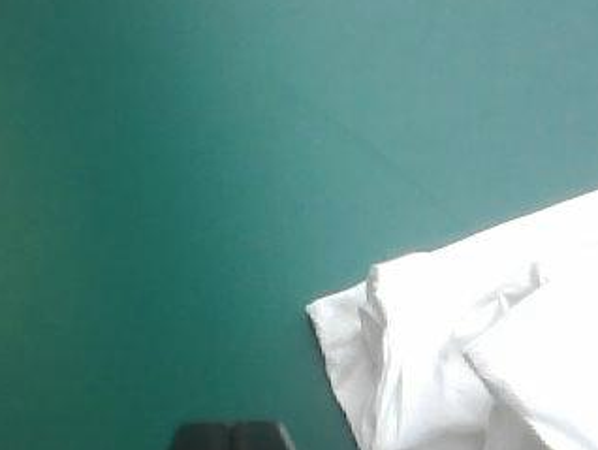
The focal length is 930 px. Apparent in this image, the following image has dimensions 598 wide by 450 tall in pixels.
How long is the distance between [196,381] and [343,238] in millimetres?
89

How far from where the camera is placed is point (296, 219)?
16.22 inches

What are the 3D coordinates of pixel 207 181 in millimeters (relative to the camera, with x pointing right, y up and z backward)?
(-42, 20, -422)

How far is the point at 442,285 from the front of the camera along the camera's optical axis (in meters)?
0.393

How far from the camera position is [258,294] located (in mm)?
402

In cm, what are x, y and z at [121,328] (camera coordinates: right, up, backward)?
(-7.8, -4.6, -40.2)

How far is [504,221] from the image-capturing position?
0.404m

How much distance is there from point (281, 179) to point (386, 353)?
0.318 feet

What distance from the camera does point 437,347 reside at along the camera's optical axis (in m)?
0.367

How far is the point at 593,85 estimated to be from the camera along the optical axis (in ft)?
1.377

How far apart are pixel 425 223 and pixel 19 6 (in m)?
0.229

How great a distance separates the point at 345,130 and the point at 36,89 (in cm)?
15.1

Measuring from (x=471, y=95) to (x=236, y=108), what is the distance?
0.106 meters

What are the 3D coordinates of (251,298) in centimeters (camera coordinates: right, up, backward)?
(-2.1, -3.2, -40.2)

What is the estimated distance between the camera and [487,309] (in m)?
0.382

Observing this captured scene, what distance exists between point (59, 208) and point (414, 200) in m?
0.161

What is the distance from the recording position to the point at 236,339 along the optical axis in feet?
1.302

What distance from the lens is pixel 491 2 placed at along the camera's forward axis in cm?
43.7
